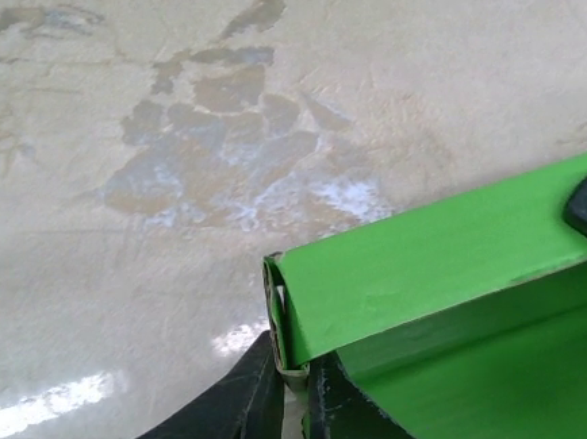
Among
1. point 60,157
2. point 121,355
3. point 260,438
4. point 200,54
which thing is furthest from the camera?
point 200,54

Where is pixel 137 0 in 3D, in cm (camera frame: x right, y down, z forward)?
(-6.3, -8.9, 22.6)

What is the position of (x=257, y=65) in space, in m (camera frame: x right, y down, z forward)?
(-0.014, -0.062, 0.219)

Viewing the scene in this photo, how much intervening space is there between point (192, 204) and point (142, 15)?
85 millimetres

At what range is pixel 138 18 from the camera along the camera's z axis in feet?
0.730

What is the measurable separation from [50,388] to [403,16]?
0.202 m

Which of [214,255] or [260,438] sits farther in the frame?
[214,255]

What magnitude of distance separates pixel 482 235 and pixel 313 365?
0.149 feet

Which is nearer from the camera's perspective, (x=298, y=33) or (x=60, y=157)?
(x=60, y=157)

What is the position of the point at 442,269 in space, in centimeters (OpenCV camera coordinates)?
(3.0, 1.0, 10.3)

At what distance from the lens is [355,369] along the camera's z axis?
175 mm

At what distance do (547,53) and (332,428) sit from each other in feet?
0.712

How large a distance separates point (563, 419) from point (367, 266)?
110mm

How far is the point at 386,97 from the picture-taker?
0.718ft

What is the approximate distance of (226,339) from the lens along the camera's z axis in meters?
0.179

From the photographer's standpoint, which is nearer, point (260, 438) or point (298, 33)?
point (260, 438)

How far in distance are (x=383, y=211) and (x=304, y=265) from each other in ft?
0.328

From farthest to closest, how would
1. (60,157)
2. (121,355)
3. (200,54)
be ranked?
(200,54), (60,157), (121,355)

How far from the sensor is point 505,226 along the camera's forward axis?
0.107 metres

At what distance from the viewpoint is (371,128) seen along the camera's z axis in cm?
21.3

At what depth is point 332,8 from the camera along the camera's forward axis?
233 millimetres

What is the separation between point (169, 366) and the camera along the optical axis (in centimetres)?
17.4

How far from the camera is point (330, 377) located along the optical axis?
106mm
